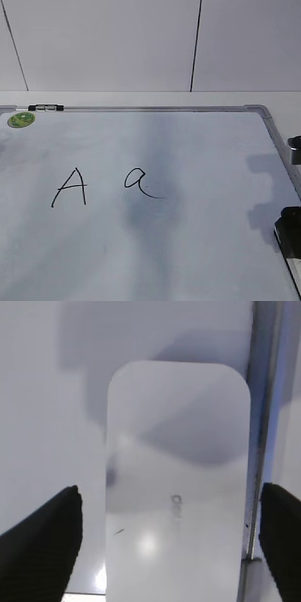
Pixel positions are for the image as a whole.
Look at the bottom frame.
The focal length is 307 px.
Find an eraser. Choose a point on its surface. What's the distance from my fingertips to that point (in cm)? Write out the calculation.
Where the fingertips would meet: pixel (170, 504), depth ≈ 12.1 cm
Eraser: pixel (178, 489), depth ≈ 13.7 cm
Forward = object depth - fingertip depth = 13.7 - 12.1 = 1.6 cm
Right of the fingertips ≈ 0.3 cm
Down from the fingertips ≈ -0.4 cm
Straight-line distance = sqrt(forward^2 + right^2 + down^2) = sqrt(1.6^2 + 0.3^2 + (-0.4)^2) = 1.7 cm
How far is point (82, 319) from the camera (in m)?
0.16
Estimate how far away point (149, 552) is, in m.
0.14
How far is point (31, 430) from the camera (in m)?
0.17
